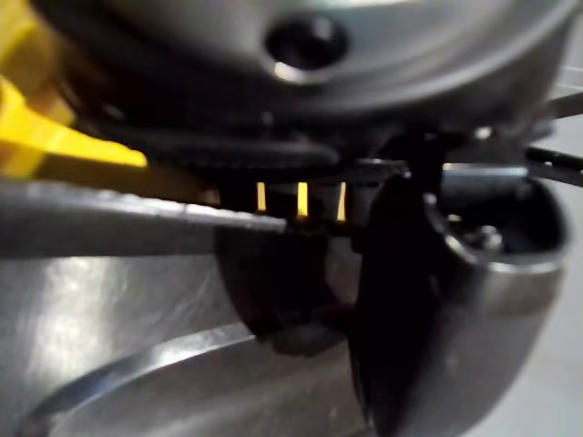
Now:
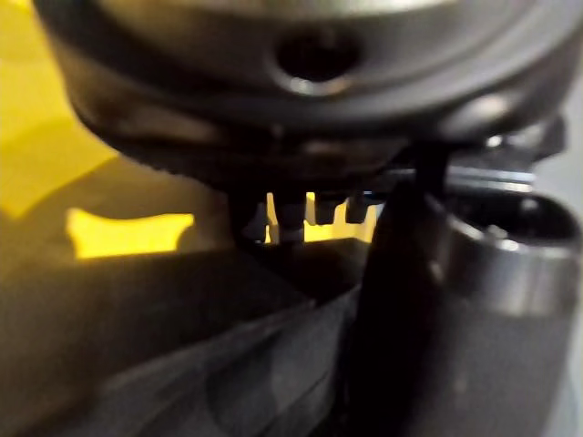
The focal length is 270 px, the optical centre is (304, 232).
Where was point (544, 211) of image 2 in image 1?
on the gripper
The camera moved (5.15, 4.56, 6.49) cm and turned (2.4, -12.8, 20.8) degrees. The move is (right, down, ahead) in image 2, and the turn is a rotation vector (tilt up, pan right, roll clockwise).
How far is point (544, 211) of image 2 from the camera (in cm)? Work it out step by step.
In image 1: it moves with the camera, so can't triangulate
Estimated depth ~ 4.7 cm
